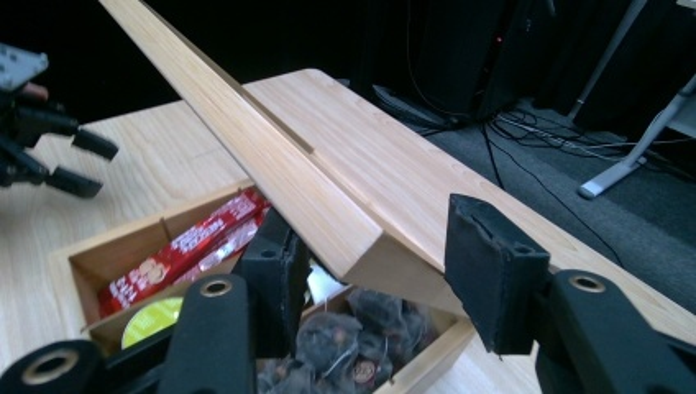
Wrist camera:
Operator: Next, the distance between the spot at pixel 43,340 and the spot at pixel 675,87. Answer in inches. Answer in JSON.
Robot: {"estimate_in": 85.7}
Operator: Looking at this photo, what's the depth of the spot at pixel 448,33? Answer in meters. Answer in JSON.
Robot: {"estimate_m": 1.448}
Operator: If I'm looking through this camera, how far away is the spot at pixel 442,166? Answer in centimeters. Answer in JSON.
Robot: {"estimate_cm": 50.1}
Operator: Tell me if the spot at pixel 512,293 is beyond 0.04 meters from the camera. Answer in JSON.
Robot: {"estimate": true}
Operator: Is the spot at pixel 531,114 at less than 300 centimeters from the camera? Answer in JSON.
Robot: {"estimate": true}
